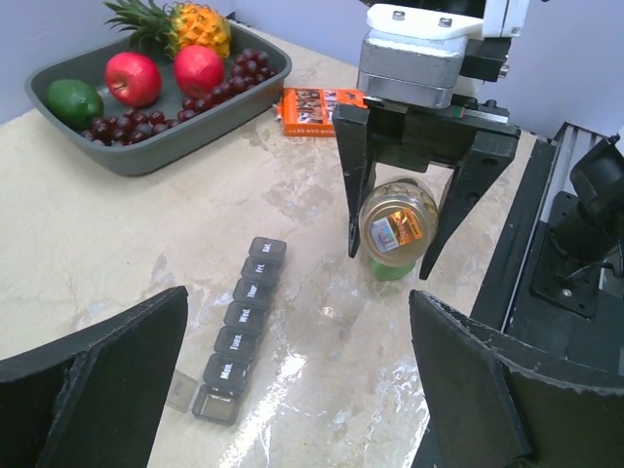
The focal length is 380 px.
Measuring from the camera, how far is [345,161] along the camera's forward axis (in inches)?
9.61

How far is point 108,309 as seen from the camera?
0.40 m

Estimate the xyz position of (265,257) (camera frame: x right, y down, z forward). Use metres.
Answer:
(-0.058, 0.023, 0.422)

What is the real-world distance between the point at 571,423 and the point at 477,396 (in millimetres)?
33

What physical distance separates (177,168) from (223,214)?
0.362ft

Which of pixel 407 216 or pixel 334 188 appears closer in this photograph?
pixel 407 216

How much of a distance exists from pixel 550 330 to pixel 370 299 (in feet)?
0.66

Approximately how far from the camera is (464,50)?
0.15m

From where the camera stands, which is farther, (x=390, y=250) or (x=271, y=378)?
(x=271, y=378)

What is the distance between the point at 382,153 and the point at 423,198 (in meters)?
0.06

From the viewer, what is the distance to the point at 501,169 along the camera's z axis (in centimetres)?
20.3

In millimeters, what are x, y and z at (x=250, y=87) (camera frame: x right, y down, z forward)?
(-103, -227, 574)

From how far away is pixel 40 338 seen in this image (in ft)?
1.22

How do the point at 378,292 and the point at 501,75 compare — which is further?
the point at 378,292

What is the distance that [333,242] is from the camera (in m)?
0.47

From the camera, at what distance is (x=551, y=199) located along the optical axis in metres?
0.55

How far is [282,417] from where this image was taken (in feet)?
1.13
